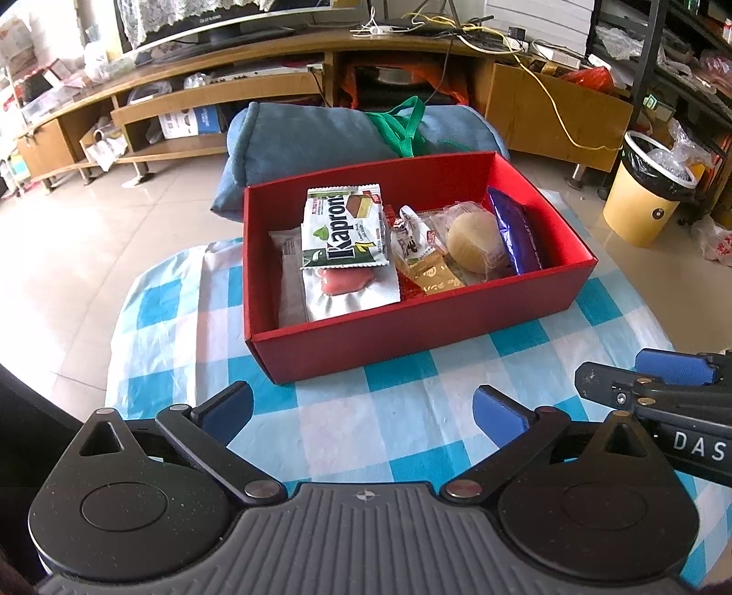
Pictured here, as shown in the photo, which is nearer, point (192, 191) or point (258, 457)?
point (258, 457)

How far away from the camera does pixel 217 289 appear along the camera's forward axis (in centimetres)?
32.5

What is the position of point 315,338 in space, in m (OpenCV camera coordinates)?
(-0.033, 0.020, 0.225)

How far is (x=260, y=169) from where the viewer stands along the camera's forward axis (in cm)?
32.5

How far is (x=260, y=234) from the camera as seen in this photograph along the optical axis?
31.4 cm

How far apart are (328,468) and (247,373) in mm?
104

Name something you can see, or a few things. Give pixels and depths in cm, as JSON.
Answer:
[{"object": "packets", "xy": [345, 234], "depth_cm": 23.3}, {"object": "soft blue cloth roll", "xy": [311, 137], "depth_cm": 34.9}, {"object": "glossy tiled floor", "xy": [91, 238], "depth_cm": 82.8}, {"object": "box", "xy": [412, 329], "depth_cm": 24.7}, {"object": "wooden cabinet", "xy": [549, 110], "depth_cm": 67.9}]

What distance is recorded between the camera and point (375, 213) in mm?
243

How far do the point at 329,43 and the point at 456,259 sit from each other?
0.711 meters

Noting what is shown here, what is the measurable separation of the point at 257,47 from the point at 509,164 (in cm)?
76.9

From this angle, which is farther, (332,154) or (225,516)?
(332,154)

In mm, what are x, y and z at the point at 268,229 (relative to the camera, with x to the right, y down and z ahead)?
(-104, -86, 351)

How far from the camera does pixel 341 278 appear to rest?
0.241m

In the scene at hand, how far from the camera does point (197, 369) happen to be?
0.273 meters

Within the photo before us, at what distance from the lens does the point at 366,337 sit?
0.240 meters

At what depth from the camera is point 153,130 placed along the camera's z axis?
34.75 inches

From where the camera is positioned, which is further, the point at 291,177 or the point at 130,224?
the point at 130,224

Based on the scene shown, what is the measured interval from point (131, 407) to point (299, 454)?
168 mm
